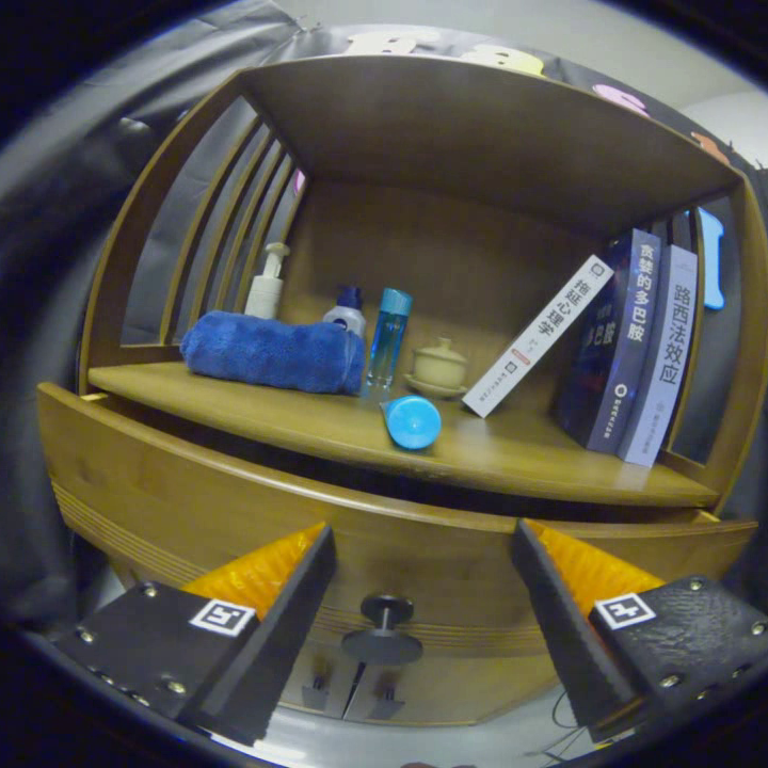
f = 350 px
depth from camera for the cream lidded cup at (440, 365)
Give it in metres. It's 0.416 m away.
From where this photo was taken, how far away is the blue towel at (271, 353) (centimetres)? It's roughly 27.1 cm from the lens.
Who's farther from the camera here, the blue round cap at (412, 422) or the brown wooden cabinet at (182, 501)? The blue round cap is deeper.
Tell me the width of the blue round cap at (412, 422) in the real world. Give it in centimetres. The blue round cap at (412, 422): about 3.1 cm.
